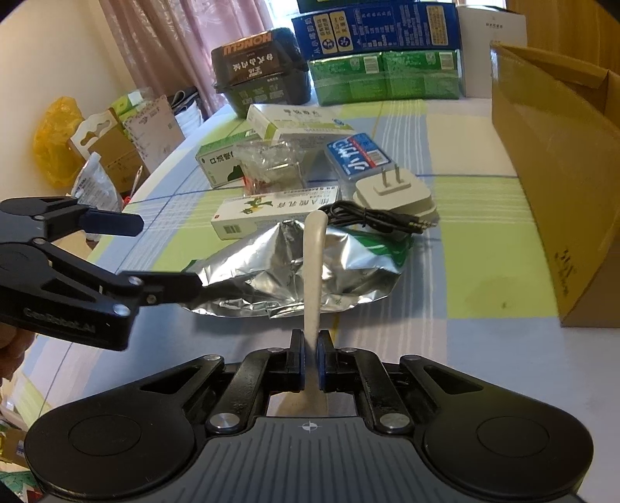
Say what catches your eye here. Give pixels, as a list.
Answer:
- coiled thin black audio cable (372, 218)

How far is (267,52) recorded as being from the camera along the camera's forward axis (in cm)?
41.5

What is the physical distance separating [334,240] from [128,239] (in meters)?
0.32

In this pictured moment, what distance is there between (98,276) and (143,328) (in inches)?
5.93

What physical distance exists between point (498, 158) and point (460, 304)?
21.5 cm

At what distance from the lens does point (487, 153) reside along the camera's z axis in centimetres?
27.7

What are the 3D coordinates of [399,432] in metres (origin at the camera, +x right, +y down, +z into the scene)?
(0.019, 0.035, 0.052)

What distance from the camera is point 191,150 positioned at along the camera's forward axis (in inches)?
19.83

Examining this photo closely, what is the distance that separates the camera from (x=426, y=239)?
22.0 cm

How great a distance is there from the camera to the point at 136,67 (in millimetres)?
1258

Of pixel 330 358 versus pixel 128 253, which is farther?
pixel 128 253

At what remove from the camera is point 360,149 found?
0.28 meters

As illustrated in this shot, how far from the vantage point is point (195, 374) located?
3.05 inches

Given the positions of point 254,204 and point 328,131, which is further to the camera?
point 328,131

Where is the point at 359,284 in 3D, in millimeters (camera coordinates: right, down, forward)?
(30, 10, 167)

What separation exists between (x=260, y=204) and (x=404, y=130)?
23.3 cm

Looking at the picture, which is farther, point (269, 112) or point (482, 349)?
point (269, 112)

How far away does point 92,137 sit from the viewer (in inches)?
40.64
